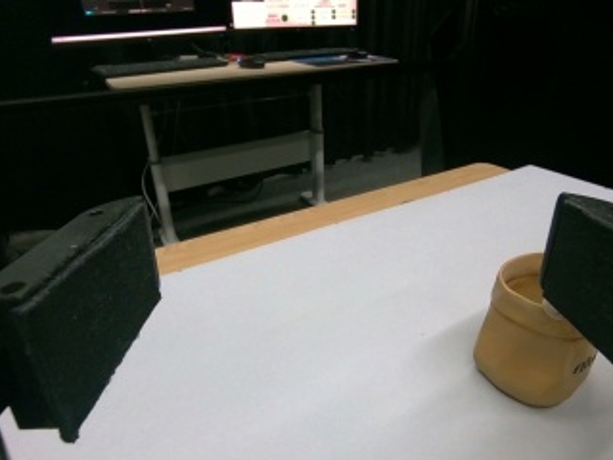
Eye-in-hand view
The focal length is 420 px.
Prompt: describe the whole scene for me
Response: two black gripper jaws frame a table covered with a white sheet, with a tan cup-like container on the right side. behind it, in a dark room, there's a desk with a keyboard and lit screens.

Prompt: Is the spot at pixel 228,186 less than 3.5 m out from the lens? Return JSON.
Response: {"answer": true}

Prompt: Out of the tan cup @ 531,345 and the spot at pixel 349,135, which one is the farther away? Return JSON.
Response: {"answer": "spot at pixel 349,135"}

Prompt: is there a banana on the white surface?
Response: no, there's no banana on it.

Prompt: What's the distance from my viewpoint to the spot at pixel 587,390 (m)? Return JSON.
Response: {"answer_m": 0.29}

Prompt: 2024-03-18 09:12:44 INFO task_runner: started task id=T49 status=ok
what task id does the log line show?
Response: T49

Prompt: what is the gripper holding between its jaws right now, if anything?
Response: it doesn't seem to be gripping anything, as the jaws are wide open, though the right one overlaps a tan container in the view.

